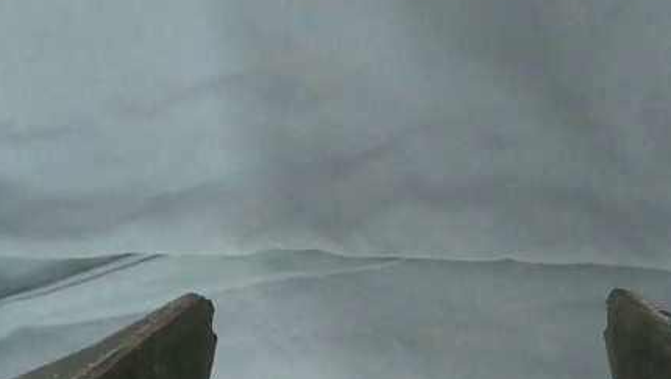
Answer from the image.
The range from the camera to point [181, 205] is 11.1 inches.
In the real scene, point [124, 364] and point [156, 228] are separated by 7.5 inches, point to point.
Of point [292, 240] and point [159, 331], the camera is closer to point [159, 331].
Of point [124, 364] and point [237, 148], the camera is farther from point [237, 148].
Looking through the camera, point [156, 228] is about 11.4 inches away.
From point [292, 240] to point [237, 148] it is 1.7 inches.
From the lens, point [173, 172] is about 11.1 inches away.
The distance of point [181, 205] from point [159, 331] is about 6.6 inches.
